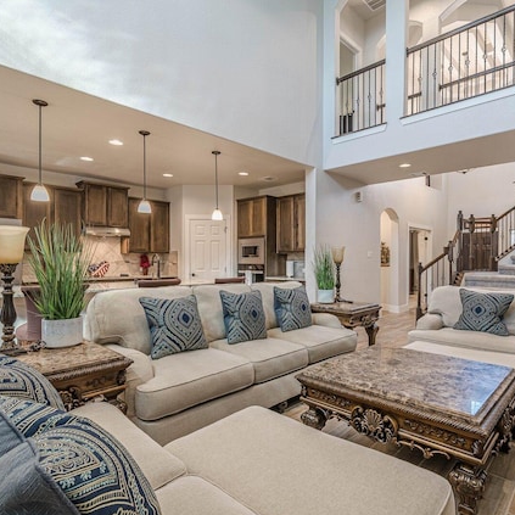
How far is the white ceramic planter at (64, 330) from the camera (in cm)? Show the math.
Edges: (41, 332), (83, 332)
Physical size ≈ 24.0 cm
Size in pixels = 83 - 41 = 42 px
Focal length ≈ 350 px
Depth = focal length * physical size / size in pixels = 350 * 24.0 / 42 = 200.0 cm
